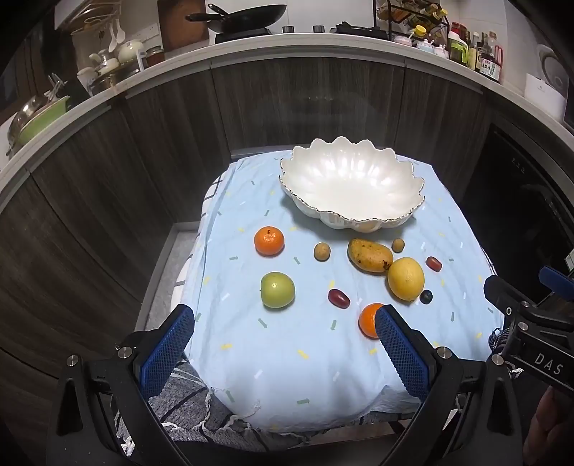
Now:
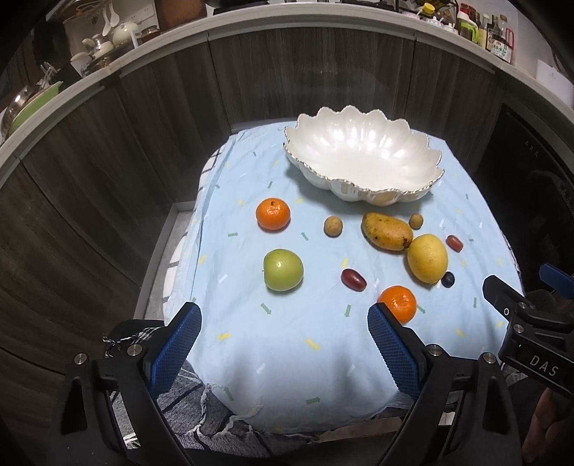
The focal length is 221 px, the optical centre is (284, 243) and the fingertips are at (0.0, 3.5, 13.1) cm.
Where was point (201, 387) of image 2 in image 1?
[206, 390]
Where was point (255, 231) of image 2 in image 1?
[254, 255]
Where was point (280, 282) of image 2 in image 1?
[274, 300]
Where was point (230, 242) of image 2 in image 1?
[232, 265]
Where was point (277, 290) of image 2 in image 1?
[272, 307]
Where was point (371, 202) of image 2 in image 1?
[357, 229]
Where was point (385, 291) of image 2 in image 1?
[366, 308]
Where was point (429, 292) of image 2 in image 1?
[407, 308]
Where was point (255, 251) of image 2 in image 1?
[253, 274]
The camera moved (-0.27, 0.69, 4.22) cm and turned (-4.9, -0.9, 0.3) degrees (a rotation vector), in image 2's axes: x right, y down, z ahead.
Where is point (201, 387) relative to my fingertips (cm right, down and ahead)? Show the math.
Same point in image 1: (206, 390)
Lens distortion: too large to triangulate
Depth ≈ 18.7 cm
Right of the camera ≈ -8.8 cm
Down from the camera ≈ 15.3 cm
From the fingertips = (right, down, depth) - fingertips = (-8.8, 15.3, 18.7) - (0.0, 3.5, 13.1) = (-8.8, 11.8, 5.6) cm
Between the fingers? no
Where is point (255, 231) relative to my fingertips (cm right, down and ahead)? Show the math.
Same point in image 1: (254, 255)
Lens distortion: small
With the camera's turn undone = (254, 255) rotated by (4.9, 0.9, -0.3) degrees = (258, 236)
Parallax in y = 236 - 231 = 5 px, too small to triangulate
Depth ≈ 31.2 cm
Right of the camera = (x - centre x) * depth / focal length = (255 - 284) * 31.2 / 221 = -4.1 cm
Down from the camera = (y - centre y) * depth / focal length = (231 - 243) * 31.2 / 221 = -1.7 cm
From the fingertips = (right, down, depth) - fingertips = (-4.1, -1.7, 31.2) - (0.0, 3.5, 13.1) = (-4.1, -5.2, 18.1) cm
Between the fingers? no
